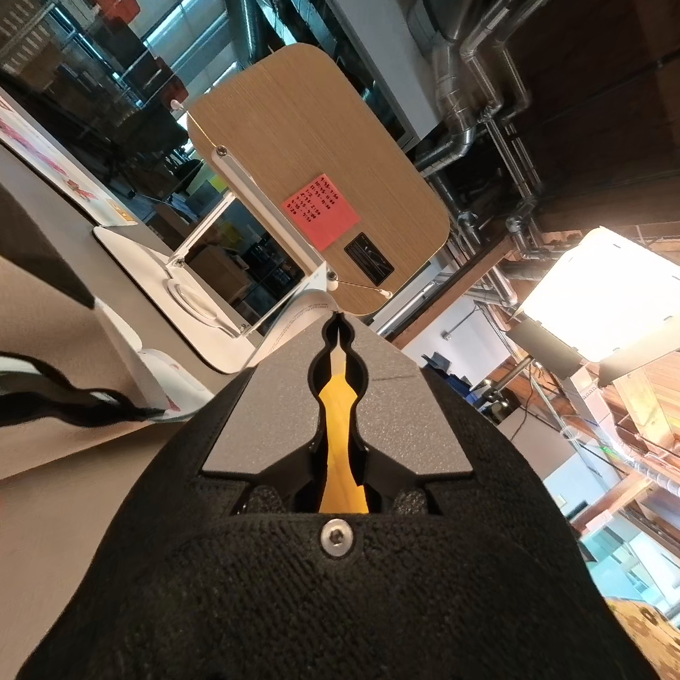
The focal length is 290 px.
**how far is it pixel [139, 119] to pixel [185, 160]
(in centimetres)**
187.2 centimeters

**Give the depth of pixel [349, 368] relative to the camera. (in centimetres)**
10.6 centimeters

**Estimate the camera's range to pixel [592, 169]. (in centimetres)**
228.5 centimeters

